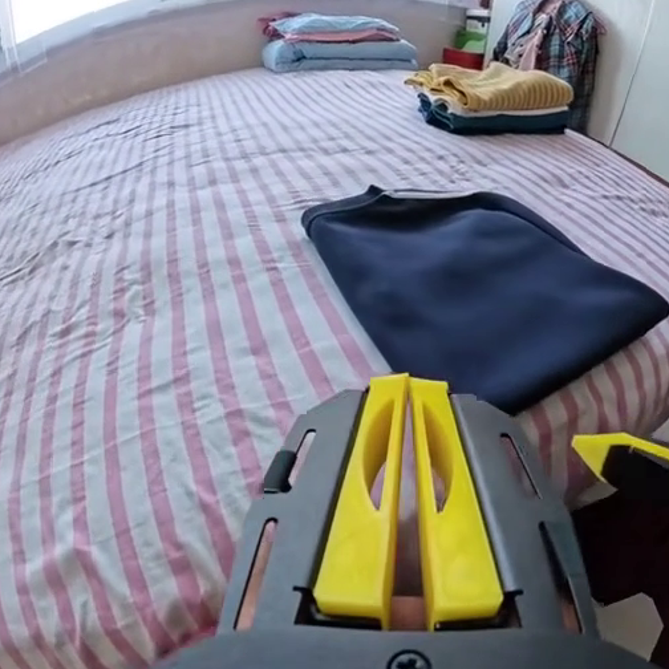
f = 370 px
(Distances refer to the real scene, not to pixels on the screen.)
**Question:** how far is it the spot at (603, 128) to the spot at (173, 373)
**Answer:** 79.9in

**Question:** how far is it the spot at (364, 230) to the spot at (633, 279)
**Answer:** 12.6in

**Question:** how far is it the spot at (77, 382) to the spot at (586, 210)
**Answer:** 30.9in

**Question:** Looking at this photo, what's the depth of the spot at (586, 210)?
**Answer:** 21.4in

**Question:** Looking at this photo, what's the depth of the spot at (173, 373)?
**Answer:** 13.6in

**Question:** Which is at a greater distance from the camera, the spot at (77, 382) or the spot at (364, 230)?
**Answer:** the spot at (364, 230)

**Question:** How far away does the spot at (603, 128) sit from the point where this was shot?
**Answer:** 53.2in

**Question:** Could you estimate how far the spot at (232, 422) is from the camera?
**Answer:** 11.8in

